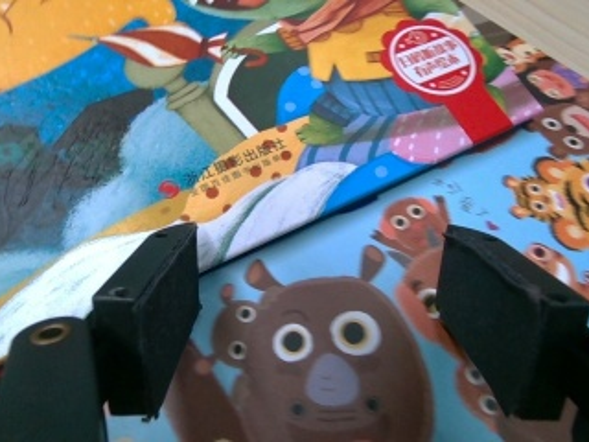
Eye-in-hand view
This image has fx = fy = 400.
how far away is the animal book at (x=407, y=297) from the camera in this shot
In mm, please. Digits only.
108

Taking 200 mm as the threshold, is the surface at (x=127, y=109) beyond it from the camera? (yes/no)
no

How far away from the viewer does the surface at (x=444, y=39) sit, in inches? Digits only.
6.1

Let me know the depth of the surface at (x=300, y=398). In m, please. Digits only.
0.093

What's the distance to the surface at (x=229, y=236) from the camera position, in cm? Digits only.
10.1

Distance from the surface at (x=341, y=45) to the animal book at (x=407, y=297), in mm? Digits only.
87

